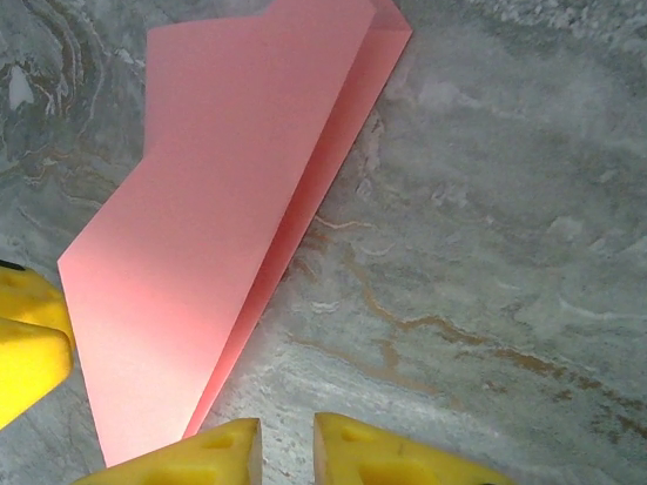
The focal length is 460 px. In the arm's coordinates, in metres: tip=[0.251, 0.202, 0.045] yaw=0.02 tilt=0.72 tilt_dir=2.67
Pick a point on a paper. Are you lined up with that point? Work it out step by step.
Paper: pixel (260, 100)
Spot straight below the gripper: (362, 388)
Error right in the image ≈ -0.026 m
Error up in the image ≈ 0.075 m
Image right, in the arm's axes = (cos(yaw), sin(yaw)) = (cos(0.02), sin(0.02)) = (1.000, 0.020)
Image up, in the arm's axes = (-sin(yaw), cos(yaw)) = (-0.020, 1.000)
Move = error right * image right + error up * image up = -0.026 * (1.000, 0.020) + 0.075 * (-0.020, 1.000) = (-0.028, 0.074) m
New position = tip + move = (0.251, 0.202) + (-0.028, 0.074) = (0.223, 0.276) m
Length of the move = sqrt((-0.028)^2 + 0.074^2) = 0.079 m
Lined up (within 0.02 m)? 0.079 >= 0.02, so no
